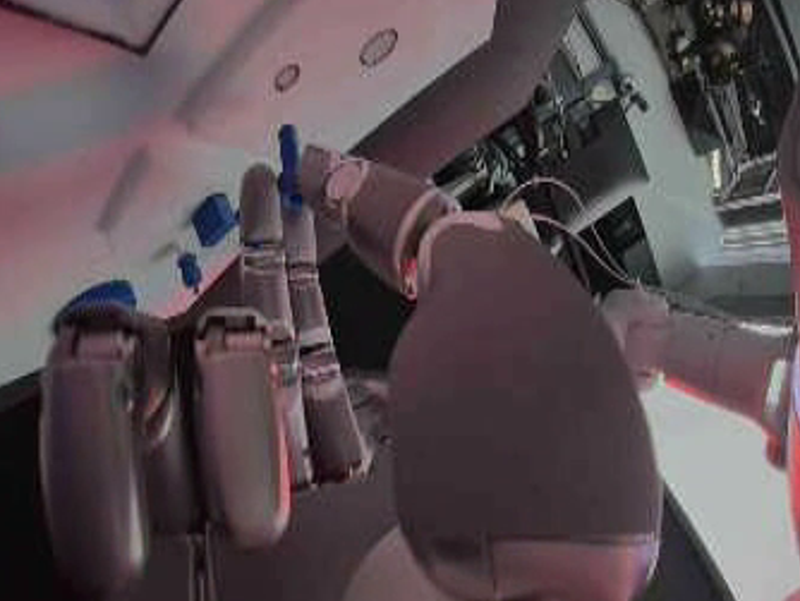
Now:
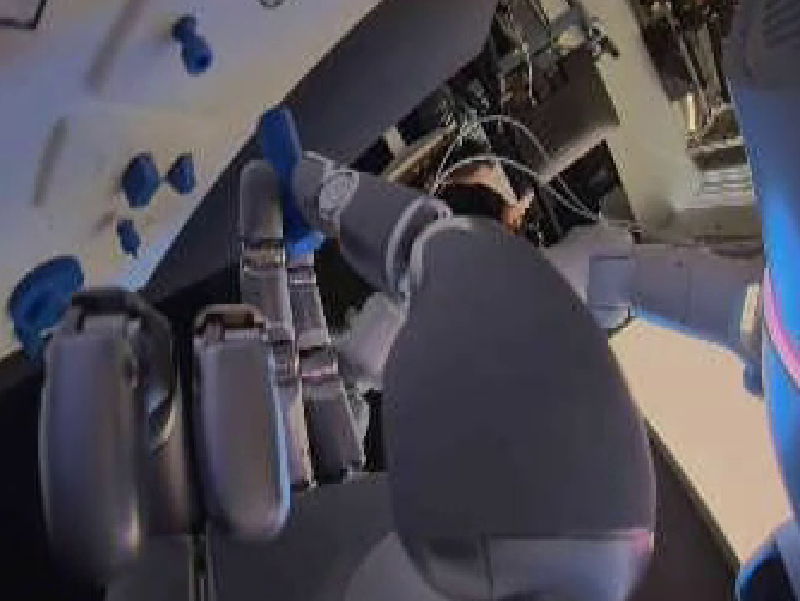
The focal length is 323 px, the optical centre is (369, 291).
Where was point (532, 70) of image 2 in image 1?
[565, 122]
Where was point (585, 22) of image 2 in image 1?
[617, 77]
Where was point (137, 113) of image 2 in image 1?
[222, 154]
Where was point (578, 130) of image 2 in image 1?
[607, 184]
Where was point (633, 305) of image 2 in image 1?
[664, 373]
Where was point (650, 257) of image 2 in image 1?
[684, 327]
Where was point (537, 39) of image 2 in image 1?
[571, 91]
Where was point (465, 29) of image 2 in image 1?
[517, 89]
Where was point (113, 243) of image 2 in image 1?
[173, 274]
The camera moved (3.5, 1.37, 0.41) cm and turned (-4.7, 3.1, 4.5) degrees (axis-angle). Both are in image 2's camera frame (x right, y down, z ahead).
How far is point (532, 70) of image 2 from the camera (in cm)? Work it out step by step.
In image 1: (565, 122)
Lens distortion: too large to triangulate
Depth ~ 118.3 cm
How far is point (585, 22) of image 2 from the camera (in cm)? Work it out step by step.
In image 1: (617, 77)
Lens distortion: too large to triangulate
Depth ~ 96.3 cm
